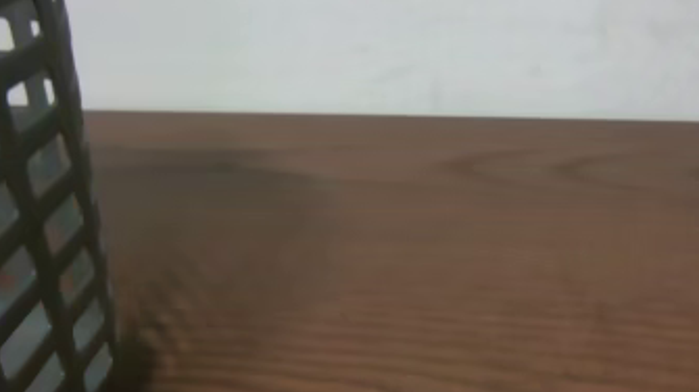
What's the depth of point column 226, row 1 in this frame? Tell me briefly.

62.4 centimetres.

Say how far point column 226, row 1 is from point column 161, row 328. Tell me briefly.

Close to 33.2 centimetres.

Is point column 295, row 23 or point column 161, row 328 the nearer one? Tell me briefly.

Point column 161, row 328, it seems.

Of the two, point column 184, row 86 and point column 418, row 372, which is closest to the camera? Tell me briefly.

Point column 418, row 372 is closer.

